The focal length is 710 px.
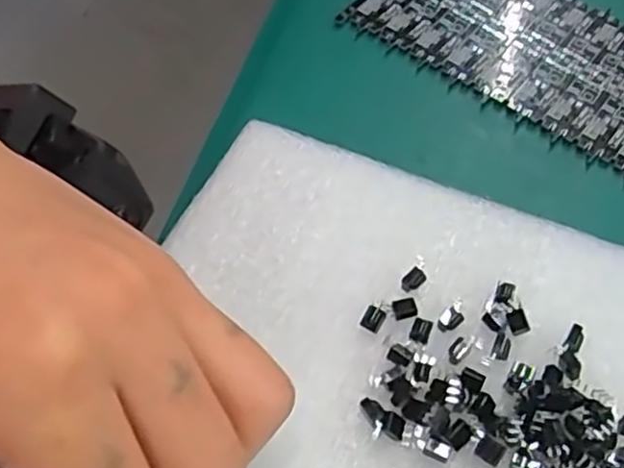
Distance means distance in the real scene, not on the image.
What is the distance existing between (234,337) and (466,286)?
0.088 metres

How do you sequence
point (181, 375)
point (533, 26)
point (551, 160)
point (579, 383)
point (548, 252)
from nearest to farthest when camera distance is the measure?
point (181, 375)
point (579, 383)
point (548, 252)
point (551, 160)
point (533, 26)

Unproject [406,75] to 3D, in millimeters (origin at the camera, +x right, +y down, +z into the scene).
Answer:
(39, -65, 285)

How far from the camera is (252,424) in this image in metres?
0.161

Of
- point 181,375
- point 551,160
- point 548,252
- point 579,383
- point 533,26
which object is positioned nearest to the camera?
point 181,375

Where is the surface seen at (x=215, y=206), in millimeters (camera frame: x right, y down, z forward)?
(-31, -9, 240)

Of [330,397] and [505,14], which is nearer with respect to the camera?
[330,397]

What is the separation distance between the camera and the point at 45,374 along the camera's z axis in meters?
0.129

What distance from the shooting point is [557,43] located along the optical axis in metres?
0.284

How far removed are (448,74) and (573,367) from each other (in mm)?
133

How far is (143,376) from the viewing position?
14.3 cm

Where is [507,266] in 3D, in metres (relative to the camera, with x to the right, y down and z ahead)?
(0.063, 0.011, 0.223)

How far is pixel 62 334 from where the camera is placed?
13.2 centimetres

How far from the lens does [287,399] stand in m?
0.166

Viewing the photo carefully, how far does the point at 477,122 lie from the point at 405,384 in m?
0.117

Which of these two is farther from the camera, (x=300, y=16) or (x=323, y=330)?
(x=300, y=16)

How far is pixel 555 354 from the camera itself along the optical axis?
20.0cm

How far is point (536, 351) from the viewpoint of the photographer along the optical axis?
0.663ft

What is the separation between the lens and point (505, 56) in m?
0.281

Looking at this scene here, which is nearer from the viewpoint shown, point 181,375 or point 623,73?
point 181,375

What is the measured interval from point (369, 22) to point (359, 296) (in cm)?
13.2

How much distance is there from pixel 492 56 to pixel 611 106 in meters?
0.052

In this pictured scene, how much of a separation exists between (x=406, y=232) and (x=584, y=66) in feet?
0.378
